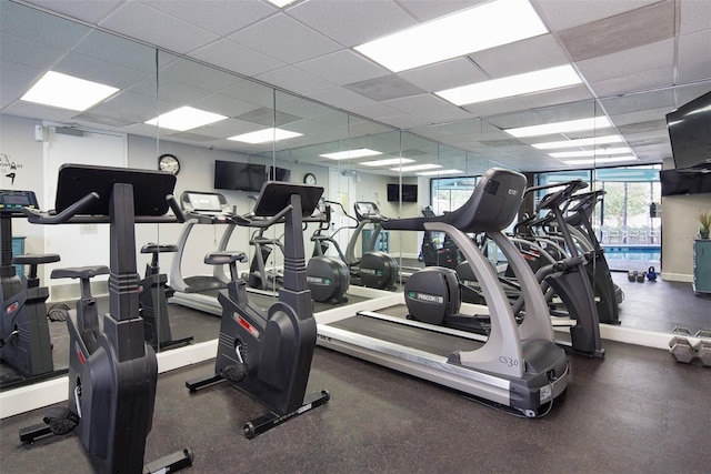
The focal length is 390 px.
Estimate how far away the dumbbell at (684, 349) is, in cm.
320.7
